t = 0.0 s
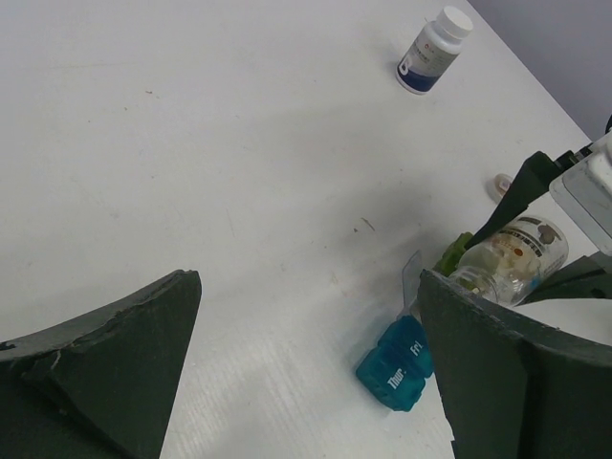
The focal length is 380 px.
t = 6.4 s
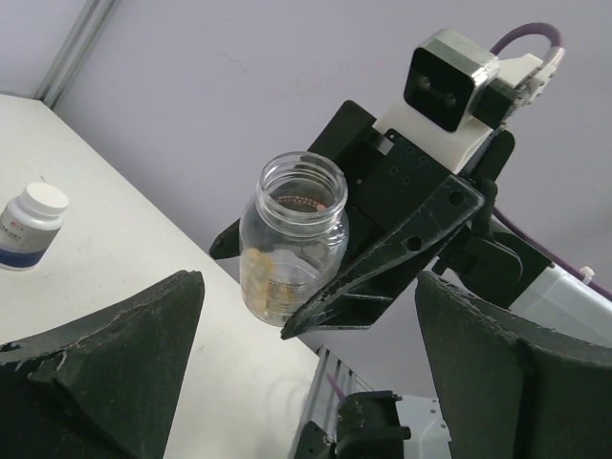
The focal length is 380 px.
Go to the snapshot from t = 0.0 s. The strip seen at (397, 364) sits 5.3 inches from the gripper's fingertips.
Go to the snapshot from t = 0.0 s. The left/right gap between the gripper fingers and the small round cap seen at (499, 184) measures 8.2 inches to the right.
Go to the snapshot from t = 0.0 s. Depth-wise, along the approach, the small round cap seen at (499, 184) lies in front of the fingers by 8.8 inches.
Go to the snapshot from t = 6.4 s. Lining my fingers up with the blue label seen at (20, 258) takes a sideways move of 11.6 inches to the left.
